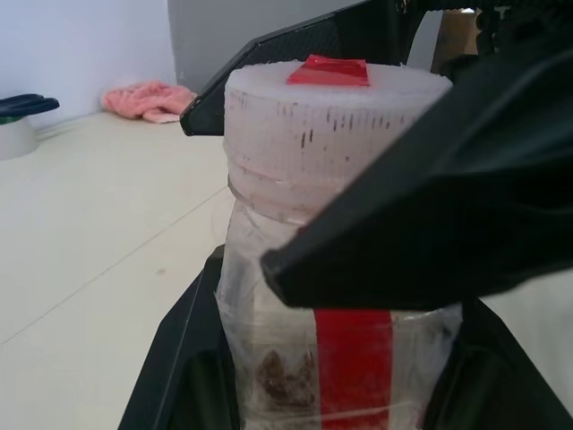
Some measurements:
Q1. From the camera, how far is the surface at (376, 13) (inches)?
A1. Roughly 3.8 in.

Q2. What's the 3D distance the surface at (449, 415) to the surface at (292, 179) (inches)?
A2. Around 1.9 in.

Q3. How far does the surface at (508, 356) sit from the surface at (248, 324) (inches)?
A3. That's roughly 1.7 in.

